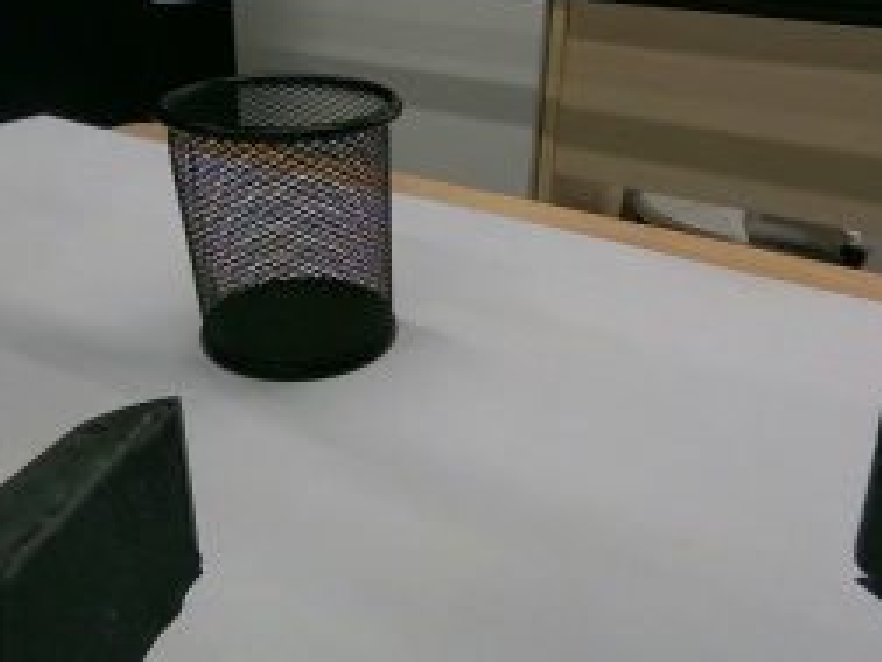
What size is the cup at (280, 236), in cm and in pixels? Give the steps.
Actual size ≈ 12.6 cm
Endpoints: (280, 78), (280, 380)
Size in pixels = 380 - 78 = 302 px
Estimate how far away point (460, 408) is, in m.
0.287
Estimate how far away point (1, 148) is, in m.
0.546
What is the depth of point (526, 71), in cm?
144.5
